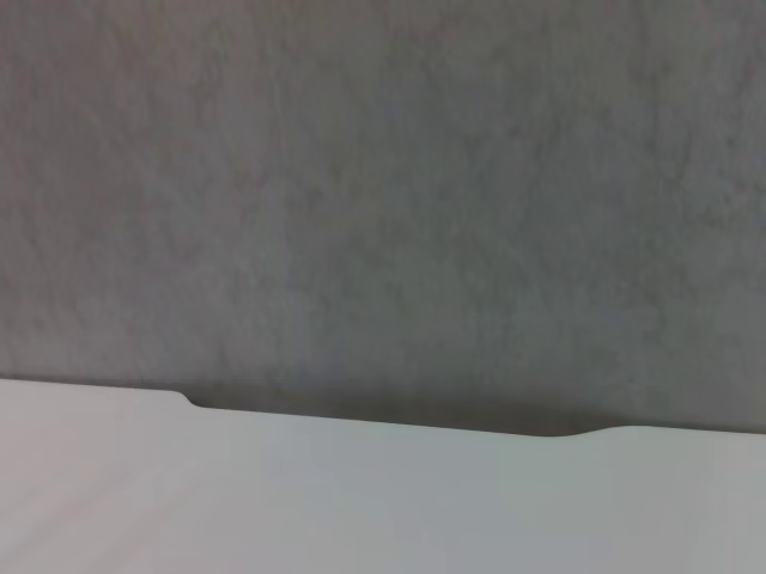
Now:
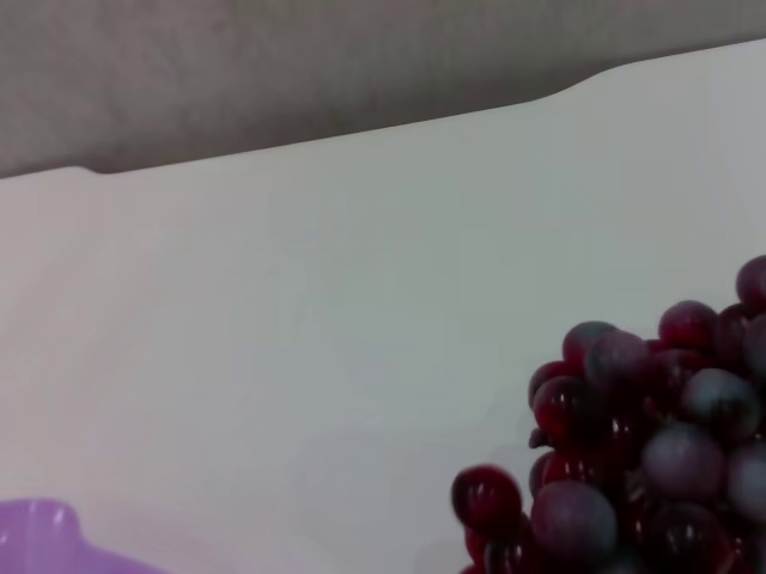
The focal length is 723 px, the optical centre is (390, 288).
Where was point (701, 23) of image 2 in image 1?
[709, 404]
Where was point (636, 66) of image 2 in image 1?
[645, 427]
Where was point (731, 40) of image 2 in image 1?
[737, 424]
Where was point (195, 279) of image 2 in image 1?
[221, 521]
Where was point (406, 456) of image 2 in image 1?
out of view
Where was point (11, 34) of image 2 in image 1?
[164, 284]
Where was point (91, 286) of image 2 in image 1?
[143, 503]
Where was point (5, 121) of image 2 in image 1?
[140, 343]
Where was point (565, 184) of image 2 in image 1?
[542, 523]
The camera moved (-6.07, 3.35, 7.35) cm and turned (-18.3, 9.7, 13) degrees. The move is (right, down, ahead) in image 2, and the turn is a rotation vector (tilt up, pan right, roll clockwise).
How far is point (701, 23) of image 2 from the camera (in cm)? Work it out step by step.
Same point in image 1: (709, 404)
Lens distortion: small
Corrected for the turn = (709, 404) rotated by (18.3, -9.7, -13) degrees = (566, 114)
Parallax in x = 566 - 701 = -135 px
Pixels from centre = 566 - 390 = 176 px
Depth = (focal length * move right - pixels from centre * move ahead) / parallax = (723 * (-6.07) - 176 * 7.35) / (-135) = (-4388.61 - 1293.6) / (-135) = -5682.21 / (-135) = 42.1 cm
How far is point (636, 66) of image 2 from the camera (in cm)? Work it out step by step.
Same point in image 1: (645, 427)
Lens distortion: small
Corrected for the turn = (645, 427) rotated by (18.3, -9.7, -13) degrees = (512, 149)
Parallax in x = 512 - 636 = -124 px
Pixels from centre = 512 - 390 = 122 px
Depth = (focal length * move right - pixels from centre * move ahead) / parallax = (723 * (-6.07) - 122 * 7.35) / (-124) = (-4388.61 - 896.7) / (-124) = -5285.31 / (-124) = 42.6 cm
